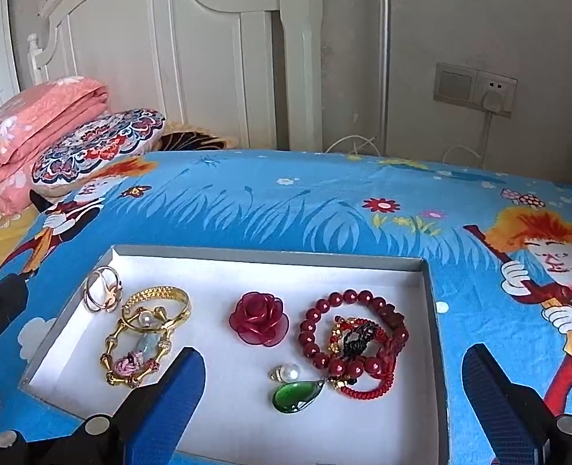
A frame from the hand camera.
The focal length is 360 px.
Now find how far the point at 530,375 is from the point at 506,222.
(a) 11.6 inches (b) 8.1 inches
(b)
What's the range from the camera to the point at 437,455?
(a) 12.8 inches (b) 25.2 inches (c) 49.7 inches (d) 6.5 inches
(d)
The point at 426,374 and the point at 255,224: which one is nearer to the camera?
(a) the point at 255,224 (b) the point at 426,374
(b)
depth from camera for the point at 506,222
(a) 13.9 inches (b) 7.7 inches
(a)
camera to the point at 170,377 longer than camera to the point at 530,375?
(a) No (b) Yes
(a)
